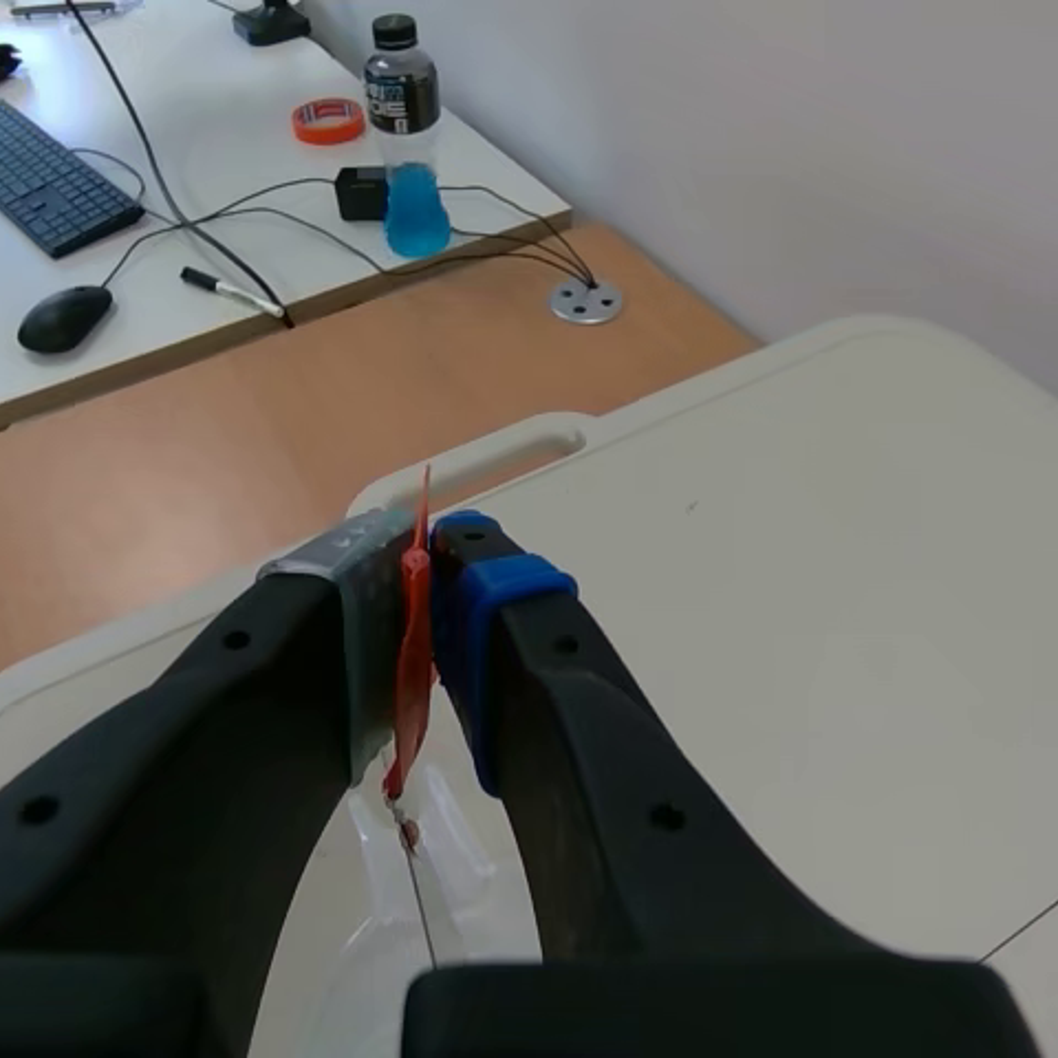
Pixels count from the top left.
Query: Zoomed in at the bottom of this image and scrolling up, which of the bottle at (404, 133) or the mouse comes into view first?
[1] the bottle
[2] the mouse
Result: [2] the mouse
Query: To tow the mouse further from the centre of the photo, which side of it should the rope be tied to, left or right?
[1] right
[2] left
Result: [2] left
Query: Would turning the camera to the left make the mouse drift toward the edge of the frame?
[1] yes
[2] no
Result: [2] no
Query: With columns numbered from the right edge, is the column shift that would bring the keyboard at (31, 175) to the centre positive or negative?
[1] positive
[2] negative
Result: [2] negative
